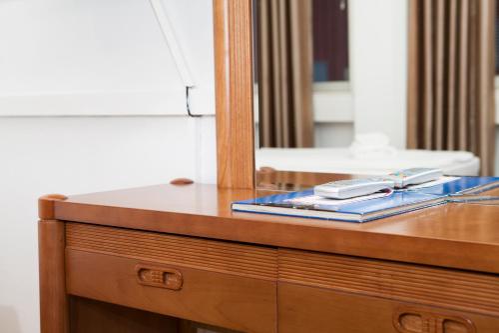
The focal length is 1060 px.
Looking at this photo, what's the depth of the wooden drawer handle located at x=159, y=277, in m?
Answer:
Roughly 1.79 m
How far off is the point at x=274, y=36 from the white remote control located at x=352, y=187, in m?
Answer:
Roughly 0.44 m
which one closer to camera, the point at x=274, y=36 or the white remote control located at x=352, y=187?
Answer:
The white remote control located at x=352, y=187
